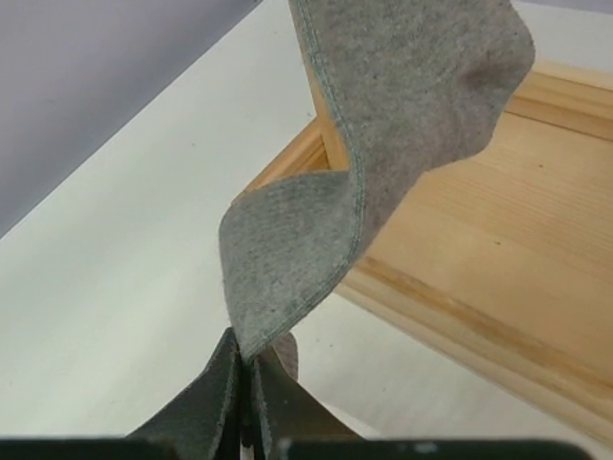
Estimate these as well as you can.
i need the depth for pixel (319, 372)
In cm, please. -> ~37.4 centimeters
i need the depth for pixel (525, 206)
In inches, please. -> ~16.5 inches
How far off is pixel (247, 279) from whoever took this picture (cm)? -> ~14.5 centimeters
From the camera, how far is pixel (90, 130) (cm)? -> ~65.4 centimeters
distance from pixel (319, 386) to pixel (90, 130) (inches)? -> ~18.1 inches
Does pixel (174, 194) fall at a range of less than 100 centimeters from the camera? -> Yep
